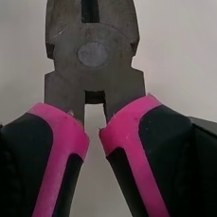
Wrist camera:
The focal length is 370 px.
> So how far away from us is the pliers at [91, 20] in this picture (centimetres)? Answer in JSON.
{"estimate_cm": 10.1}
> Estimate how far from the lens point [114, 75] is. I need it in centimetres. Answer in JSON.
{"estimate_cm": 9.1}
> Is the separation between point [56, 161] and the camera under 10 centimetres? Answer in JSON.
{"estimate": true}
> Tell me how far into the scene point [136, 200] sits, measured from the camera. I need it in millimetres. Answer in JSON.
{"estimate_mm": 75}
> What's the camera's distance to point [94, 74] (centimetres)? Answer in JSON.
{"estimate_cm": 9.1}
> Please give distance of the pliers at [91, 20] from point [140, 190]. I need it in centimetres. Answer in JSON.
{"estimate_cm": 4.9}
